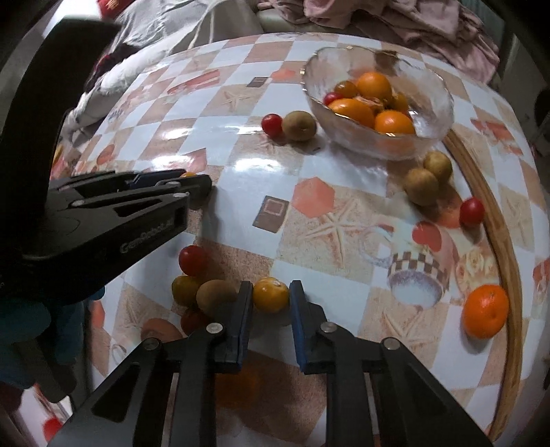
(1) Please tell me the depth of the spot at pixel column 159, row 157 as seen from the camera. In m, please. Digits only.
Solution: 0.202
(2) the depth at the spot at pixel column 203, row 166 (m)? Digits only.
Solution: 0.180
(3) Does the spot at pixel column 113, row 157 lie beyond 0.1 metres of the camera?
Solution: Yes
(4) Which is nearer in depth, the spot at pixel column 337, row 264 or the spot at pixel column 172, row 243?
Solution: spot at pixel column 337, row 264
